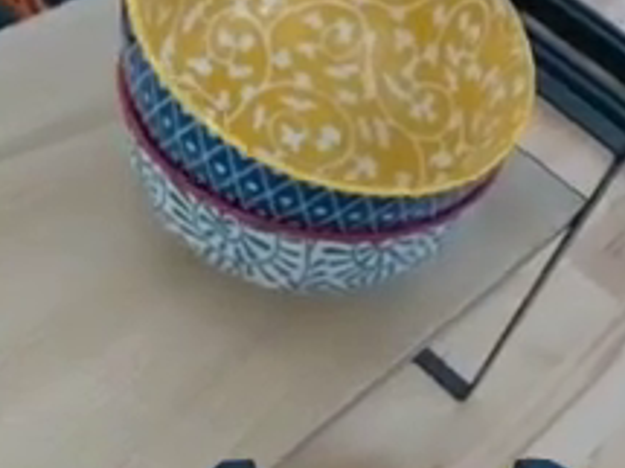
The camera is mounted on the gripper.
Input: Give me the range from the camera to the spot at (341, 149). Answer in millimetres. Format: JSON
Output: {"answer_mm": 308}
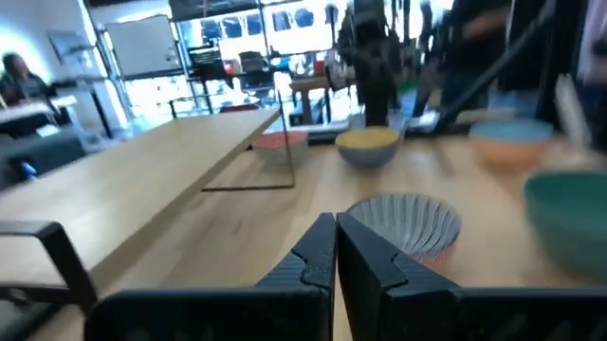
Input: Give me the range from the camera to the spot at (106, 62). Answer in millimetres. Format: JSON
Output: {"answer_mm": 3322}
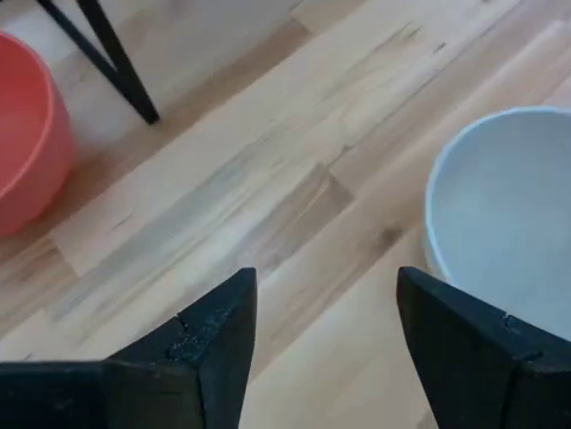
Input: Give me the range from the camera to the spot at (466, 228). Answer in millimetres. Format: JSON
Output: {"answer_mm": 271}
